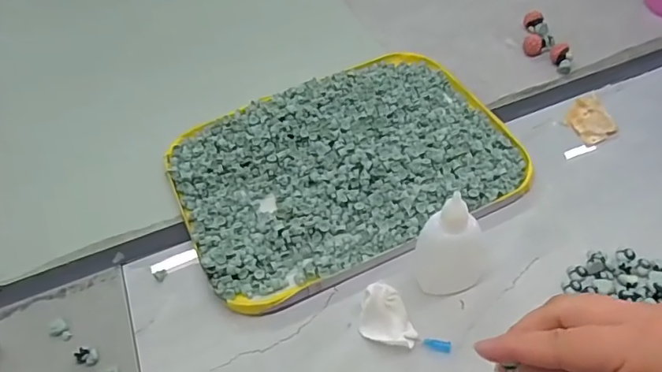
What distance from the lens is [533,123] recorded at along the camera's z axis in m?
0.468

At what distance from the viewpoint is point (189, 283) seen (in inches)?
15.39

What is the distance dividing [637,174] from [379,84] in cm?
23.2

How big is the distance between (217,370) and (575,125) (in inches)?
14.05

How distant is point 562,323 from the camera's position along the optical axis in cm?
25.0

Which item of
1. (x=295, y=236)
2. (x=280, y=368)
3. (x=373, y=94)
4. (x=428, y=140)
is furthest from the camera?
(x=373, y=94)

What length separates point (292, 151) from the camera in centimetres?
45.1

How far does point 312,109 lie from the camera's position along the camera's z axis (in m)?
0.471

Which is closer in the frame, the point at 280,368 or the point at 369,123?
the point at 280,368

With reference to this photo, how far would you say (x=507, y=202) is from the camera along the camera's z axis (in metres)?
0.407

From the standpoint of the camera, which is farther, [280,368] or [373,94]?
[373,94]

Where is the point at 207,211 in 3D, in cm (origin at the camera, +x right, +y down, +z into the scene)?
(-9.8, 2.0, 41.7)

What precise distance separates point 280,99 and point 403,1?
235mm

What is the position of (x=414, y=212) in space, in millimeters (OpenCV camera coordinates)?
(63, 20, 392)

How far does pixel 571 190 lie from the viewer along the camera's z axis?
0.417 metres

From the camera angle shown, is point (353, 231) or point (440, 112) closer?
point (353, 231)

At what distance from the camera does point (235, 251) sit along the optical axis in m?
0.380

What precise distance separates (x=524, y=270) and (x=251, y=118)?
262mm

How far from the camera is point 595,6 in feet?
1.910

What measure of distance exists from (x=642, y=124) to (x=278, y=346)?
1.201 feet

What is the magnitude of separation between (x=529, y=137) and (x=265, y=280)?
26.0cm

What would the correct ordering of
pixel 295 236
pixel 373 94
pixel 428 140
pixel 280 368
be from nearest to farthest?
pixel 280 368
pixel 295 236
pixel 428 140
pixel 373 94

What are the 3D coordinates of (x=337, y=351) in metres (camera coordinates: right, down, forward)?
(0.004, 0.110, 0.347)
